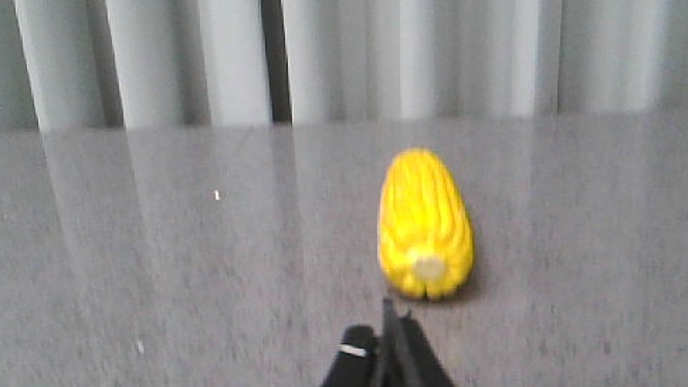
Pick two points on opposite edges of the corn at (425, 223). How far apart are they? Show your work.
True size ~ 4.9 cm
Edges: (379, 223), (468, 223)
Size in pixels = 468 - 379 = 89 px
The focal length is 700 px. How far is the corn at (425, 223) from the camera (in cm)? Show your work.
Depth = focal length * true size / size in pixels = 700 * 4.9 / 89 = 38.5 cm
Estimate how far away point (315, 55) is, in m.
0.69
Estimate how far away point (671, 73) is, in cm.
71.8
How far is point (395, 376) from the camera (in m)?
0.09
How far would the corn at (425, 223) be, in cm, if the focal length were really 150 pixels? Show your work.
Depth = focal length * true size / size in pixels = 150 * 4.9 / 89 = 8.3 cm
